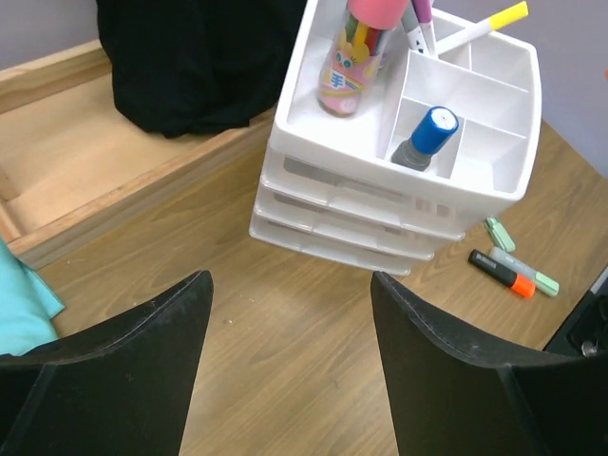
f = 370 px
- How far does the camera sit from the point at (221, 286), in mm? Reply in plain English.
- The point at (221, 286) has a depth from the camera of 470 mm.
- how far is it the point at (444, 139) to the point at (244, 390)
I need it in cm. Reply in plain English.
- Straight-line distance, the point at (444, 139) to the point at (244, 390): 34 cm.
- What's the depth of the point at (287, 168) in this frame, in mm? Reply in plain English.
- Looking through the camera, the point at (287, 168) is about 357 mm away.
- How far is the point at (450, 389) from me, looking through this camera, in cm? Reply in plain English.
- Along the camera's viewing axis, the point at (450, 389) is 7 cm out.
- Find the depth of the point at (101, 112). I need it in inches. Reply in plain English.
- Measured from the camera, the point at (101, 112) is 21 in away.
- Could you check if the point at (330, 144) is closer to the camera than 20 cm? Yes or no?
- No.
